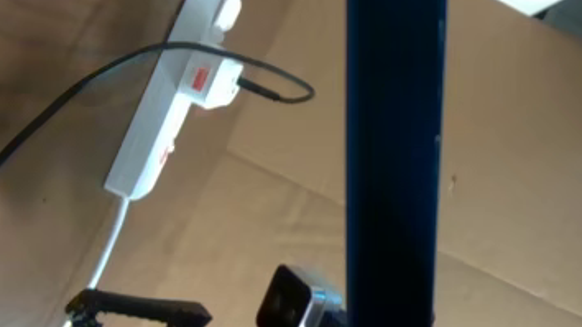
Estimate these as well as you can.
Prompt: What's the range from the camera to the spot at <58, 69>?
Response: Looks like 0.328 meters.

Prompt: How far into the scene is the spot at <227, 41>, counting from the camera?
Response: The camera is 0.637 meters from the spot at <227, 41>.

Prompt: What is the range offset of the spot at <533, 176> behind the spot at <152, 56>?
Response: That's about 0.391 meters.

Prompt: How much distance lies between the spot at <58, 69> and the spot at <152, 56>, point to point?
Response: Best guess: 0.123 meters.

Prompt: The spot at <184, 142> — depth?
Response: Its depth is about 0.676 meters.

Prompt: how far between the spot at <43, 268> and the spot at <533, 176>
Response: roughly 0.710 meters

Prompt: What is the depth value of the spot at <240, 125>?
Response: I'd say 0.928 meters.

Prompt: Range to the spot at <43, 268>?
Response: 0.443 meters.

